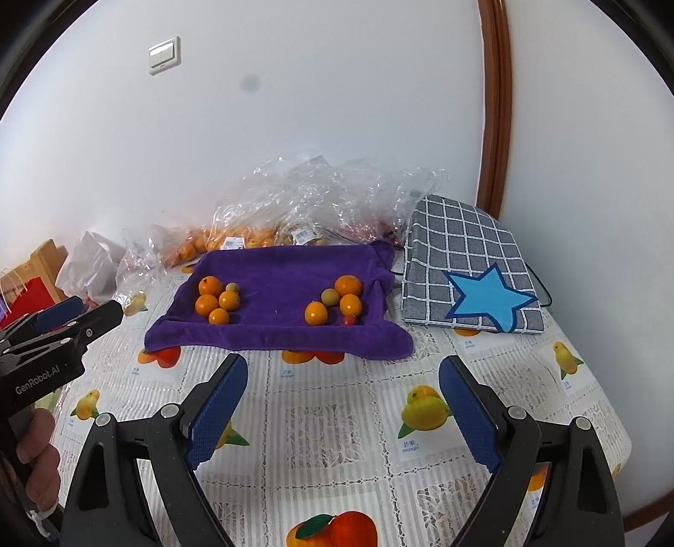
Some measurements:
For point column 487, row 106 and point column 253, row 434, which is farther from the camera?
point column 487, row 106
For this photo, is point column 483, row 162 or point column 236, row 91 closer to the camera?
point column 236, row 91
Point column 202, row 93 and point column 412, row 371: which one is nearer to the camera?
point column 412, row 371
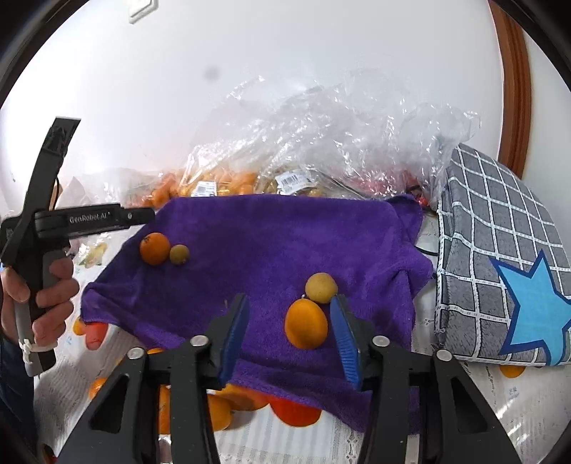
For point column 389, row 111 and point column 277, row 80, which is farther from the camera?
point column 277, row 80
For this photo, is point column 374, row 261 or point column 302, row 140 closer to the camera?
point column 374, row 261
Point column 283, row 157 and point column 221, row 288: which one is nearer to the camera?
point column 221, row 288
